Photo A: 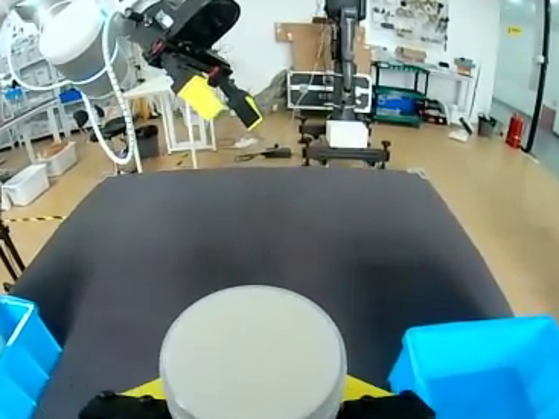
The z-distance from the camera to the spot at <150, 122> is 3.5 metres.
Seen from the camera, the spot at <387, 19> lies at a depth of 3.5 metres.
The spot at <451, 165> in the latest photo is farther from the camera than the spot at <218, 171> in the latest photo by 2.0 metres.
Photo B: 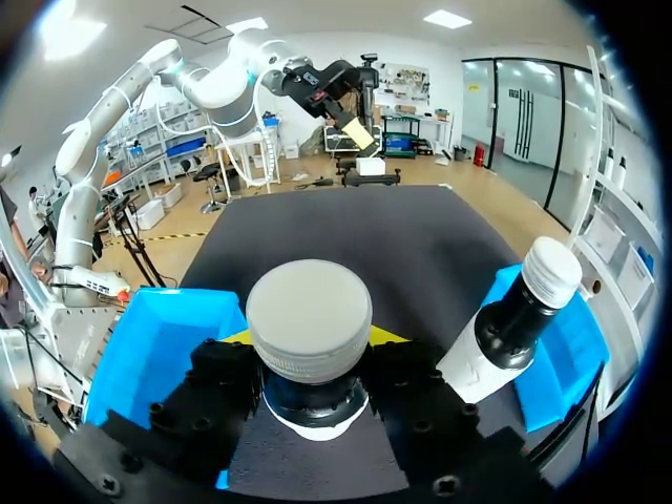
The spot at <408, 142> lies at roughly 3.5 metres from the camera.
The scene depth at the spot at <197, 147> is 3.2 metres.
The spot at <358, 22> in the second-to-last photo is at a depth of 2.0 metres.
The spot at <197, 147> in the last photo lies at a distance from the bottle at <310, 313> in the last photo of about 4.3 metres.
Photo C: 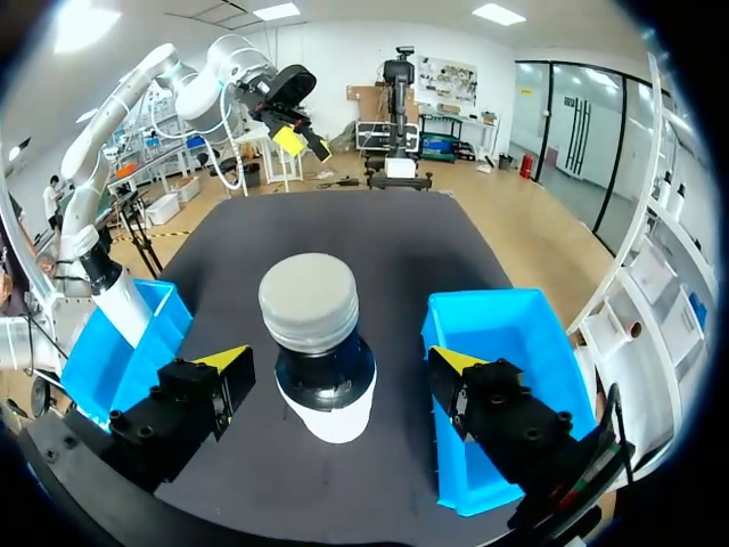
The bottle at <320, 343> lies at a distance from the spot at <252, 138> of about 2.2 metres.
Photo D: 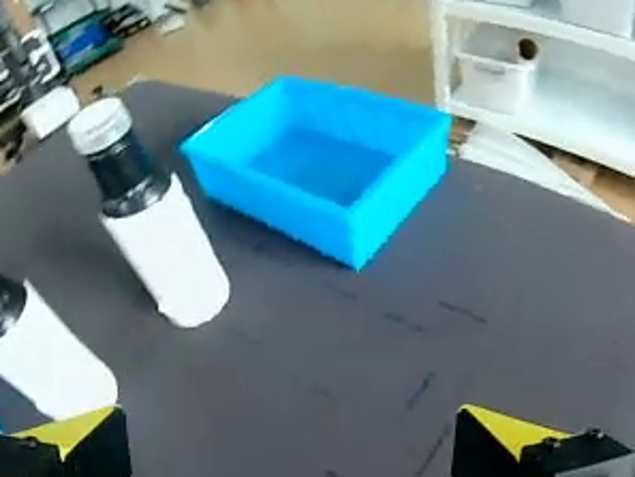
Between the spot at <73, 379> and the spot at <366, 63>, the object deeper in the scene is the spot at <366, 63>.
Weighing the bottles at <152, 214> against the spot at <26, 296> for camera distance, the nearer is the spot at <26, 296>.
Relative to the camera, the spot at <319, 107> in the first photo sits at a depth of 3.5 metres.
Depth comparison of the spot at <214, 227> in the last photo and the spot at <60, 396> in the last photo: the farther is the spot at <214, 227> in the last photo.
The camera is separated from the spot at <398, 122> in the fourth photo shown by 0.5 metres.
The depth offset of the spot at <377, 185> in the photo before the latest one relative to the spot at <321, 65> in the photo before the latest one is -0.5 metres.
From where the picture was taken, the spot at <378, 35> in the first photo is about 3.6 metres away.
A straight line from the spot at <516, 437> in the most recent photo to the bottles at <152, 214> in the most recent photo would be 0.3 metres long.
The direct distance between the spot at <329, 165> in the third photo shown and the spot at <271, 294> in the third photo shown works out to 3.4 metres.
